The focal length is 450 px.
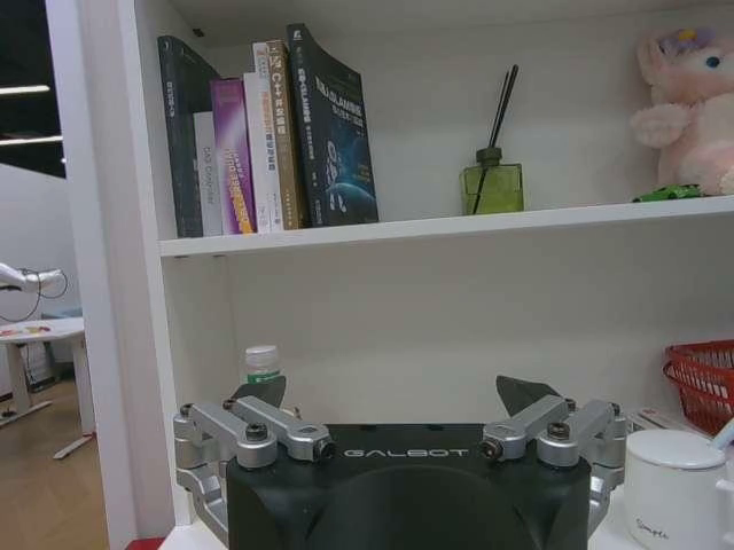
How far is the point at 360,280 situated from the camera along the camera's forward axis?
2.483ft

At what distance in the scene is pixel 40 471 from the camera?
8.179 feet

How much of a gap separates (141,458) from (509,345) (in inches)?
26.28

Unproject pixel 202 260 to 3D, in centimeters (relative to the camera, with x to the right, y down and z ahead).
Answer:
(-23.9, -3.1, 64.7)

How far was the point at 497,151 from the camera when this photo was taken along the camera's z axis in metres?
0.705

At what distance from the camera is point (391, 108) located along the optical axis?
737 mm

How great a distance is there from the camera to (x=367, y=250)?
0.636 metres

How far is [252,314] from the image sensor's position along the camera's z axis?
76.3cm

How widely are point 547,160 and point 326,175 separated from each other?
1.288 feet

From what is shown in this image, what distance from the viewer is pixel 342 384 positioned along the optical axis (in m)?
0.770

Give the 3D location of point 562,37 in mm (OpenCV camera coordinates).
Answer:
(313, -397, 726)

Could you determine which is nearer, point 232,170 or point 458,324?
point 232,170

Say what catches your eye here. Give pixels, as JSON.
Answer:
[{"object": "tiny green toy car", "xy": [668, 193]}]

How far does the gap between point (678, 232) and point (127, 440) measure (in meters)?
1.003

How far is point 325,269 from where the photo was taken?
756mm

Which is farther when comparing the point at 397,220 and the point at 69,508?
the point at 69,508

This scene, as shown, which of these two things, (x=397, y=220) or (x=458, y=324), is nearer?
(x=397, y=220)

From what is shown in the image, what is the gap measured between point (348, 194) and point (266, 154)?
0.128 m
